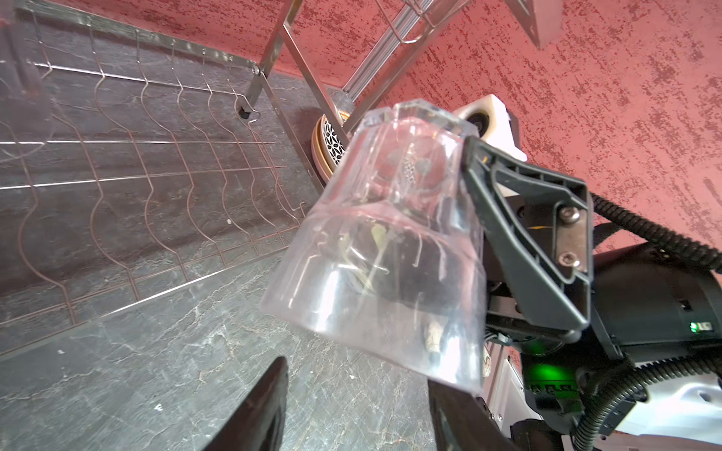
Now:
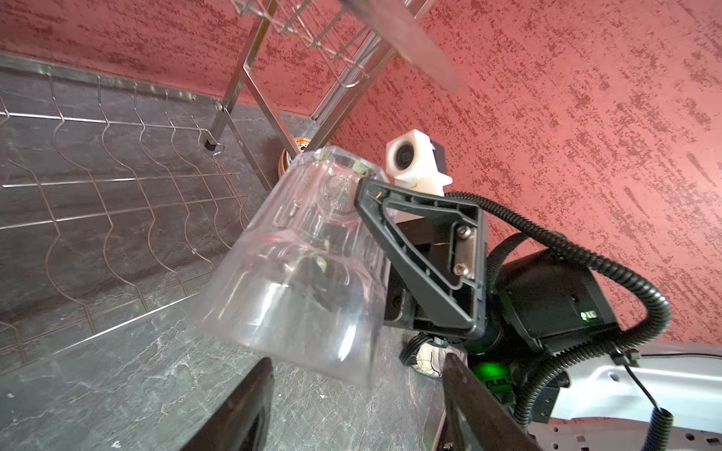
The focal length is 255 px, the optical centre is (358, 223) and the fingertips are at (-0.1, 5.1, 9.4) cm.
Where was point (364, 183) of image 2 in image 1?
[472, 143]
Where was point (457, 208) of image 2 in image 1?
[564, 185]
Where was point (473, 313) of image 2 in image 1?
[587, 313]
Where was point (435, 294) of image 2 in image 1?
[544, 287]
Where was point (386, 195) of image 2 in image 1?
[492, 162]
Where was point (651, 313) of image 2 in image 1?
out of view
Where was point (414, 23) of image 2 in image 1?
out of view
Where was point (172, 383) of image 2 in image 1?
[209, 352]
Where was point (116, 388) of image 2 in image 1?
[157, 353]
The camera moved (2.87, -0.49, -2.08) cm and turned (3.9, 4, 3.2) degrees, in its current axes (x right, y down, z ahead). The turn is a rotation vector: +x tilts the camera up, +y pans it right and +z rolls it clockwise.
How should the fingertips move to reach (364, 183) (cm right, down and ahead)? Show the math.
Match in image 1: (472, 143)
Lens distortion: small
Corrected for the turn = (472, 143) rotated by (-3.9, -4, -3.2) degrees = (445, 158)
Parallax in x = 445 − 364 = 81 px
Pixels from centre = 445 − 358 = 87 px
Depth = (focal length × move right − pixels from centre × move ahead) / parallax = (255 × 2.87 − 87 × (-2.08)) / 81 = (731.85 − (-180.96)) / 81 = 912.81 / 81 = 11.3 cm
Right of the camera = (x − centre x) × depth / focal length = (364 − 358) × 11.3 / 255 = 0.3 cm
Down from the camera = (y − centre y) × depth / focal length = (183 − 223) × 11.3 / 255 = -1.8 cm
Offset = (right, down, depth) − fingertips = (0.3, -1.8, 11.3) − (-0.1, 5.1, 9.4) = (0.4, -6.9, 1.9) cm
Between the fingers? no
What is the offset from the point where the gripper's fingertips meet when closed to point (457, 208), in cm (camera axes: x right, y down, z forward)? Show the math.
Match in image 1: (564, 185)
Lens distortion: small
Corrected for the turn = (564, 185) rotated by (-3.9, -4, -3.2) degrees = (533, 194)
Parallax in x = 533 − 457 = 76 px
Pixels from centre = 533 − 358 = 175 px
Depth = (focal length × move right − pixels from centre × move ahead) / parallax = (255 × 2.87 − 175 × (-2.08)) / 76 = (731.85 − (-364)) / 76 = 1095.85 / 76 = 14.4 cm
Right of the camera = (x − centre x) × depth / focal length = (457 − 358) × 14.4 / 255 = 5.6 cm
Down from the camera = (y − centre y) × depth / focal length = (208 − 223) × 14.4 / 255 = -0.8 cm
Offset = (right, down, depth) − fingertips = (5.6, -0.8, 14.4) − (-0.1, 5.1, 9.4) = (5.7, -5.9, 5.0) cm
Between the fingers? no
